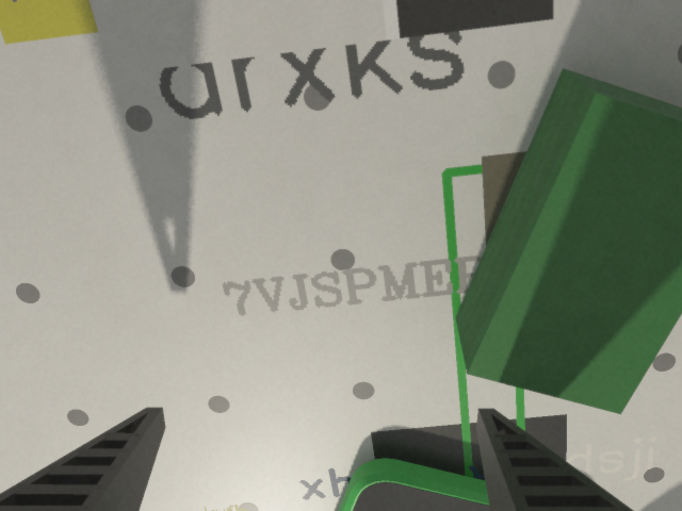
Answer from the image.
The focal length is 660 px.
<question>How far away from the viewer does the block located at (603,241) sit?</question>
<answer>4.9 inches.</answer>
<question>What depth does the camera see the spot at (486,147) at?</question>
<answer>5.5 inches.</answer>
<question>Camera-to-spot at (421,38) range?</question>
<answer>5.1 inches.</answer>
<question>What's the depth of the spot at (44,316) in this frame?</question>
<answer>6.4 inches.</answer>
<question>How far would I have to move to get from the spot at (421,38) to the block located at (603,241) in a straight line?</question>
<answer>2.1 inches.</answer>
